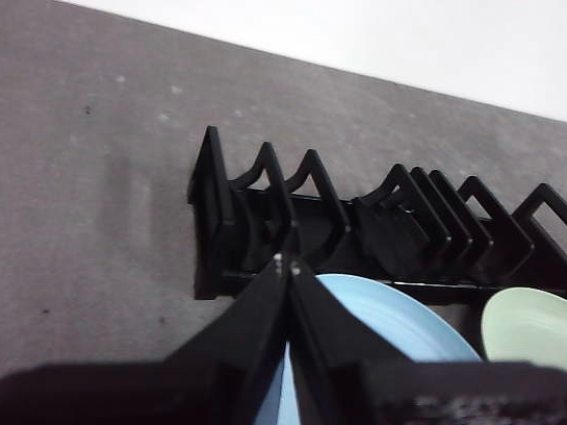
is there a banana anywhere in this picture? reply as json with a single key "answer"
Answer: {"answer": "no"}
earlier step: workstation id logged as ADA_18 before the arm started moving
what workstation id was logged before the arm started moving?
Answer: it was ADA_18
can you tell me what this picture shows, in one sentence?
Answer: a black slotted rack sits on a grey-brown surface with a light blue plate and a pale green one in front of it, and dark gripper fingers reach in from the bottom.
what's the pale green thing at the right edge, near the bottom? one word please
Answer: plate
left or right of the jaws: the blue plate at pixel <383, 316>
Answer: right
